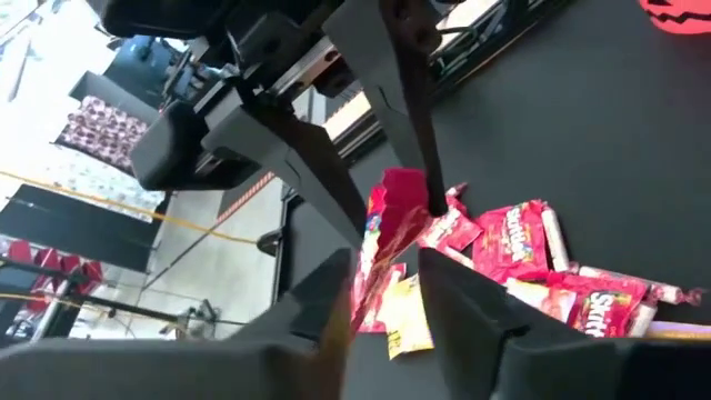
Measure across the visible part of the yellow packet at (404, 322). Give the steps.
Real size: about 7.4 cm
Edges: (396, 283), (411, 352)
Apparent size = sqrt((411 - 396)^2 + (352 - 283)^2) = 71 px
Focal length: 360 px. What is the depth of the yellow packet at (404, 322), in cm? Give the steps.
Distance from the camera = focal length * real size / apparent size = 360 * 7.4 / 71 = 37.5 cm
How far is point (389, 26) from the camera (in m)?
0.12
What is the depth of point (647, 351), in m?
0.04
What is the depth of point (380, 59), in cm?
12.3
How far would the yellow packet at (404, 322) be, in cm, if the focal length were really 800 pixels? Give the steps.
Distance from the camera = focal length * real size / apparent size = 800 * 7.4 / 71 = 83.4 cm
